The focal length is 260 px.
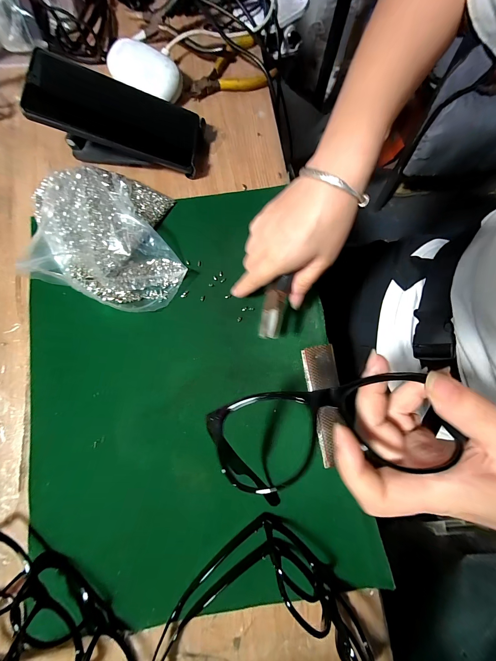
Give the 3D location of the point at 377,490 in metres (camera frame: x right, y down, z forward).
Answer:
(0.063, 0.077, 0.127)

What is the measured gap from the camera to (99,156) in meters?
0.32

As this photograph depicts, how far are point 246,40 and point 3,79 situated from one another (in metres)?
0.33

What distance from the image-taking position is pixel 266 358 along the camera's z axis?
285 millimetres

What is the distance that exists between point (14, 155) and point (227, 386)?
1.284ft

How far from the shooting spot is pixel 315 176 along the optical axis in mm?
195

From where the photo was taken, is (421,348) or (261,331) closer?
(261,331)

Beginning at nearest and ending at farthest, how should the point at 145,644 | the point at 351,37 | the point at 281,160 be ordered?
the point at 145,644 → the point at 281,160 → the point at 351,37

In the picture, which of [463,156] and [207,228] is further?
[463,156]

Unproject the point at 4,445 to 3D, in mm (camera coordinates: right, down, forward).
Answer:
(-244, 116, 263)

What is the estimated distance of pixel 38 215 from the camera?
27.3cm

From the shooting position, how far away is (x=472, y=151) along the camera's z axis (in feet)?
2.89

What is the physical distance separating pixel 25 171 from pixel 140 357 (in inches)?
10.98

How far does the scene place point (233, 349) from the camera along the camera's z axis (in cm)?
28.6

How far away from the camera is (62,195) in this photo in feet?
0.90

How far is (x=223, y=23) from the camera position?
366 mm

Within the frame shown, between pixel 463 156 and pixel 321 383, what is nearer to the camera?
pixel 321 383

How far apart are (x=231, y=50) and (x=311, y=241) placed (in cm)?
34.1

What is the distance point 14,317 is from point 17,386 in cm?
7.6

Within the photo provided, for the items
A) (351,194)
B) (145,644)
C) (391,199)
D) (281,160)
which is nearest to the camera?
(351,194)

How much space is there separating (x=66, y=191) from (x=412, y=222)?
54.82 inches

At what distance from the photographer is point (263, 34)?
0.36 meters

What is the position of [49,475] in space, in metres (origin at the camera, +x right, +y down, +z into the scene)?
(-0.194, 0.142, 0.256)
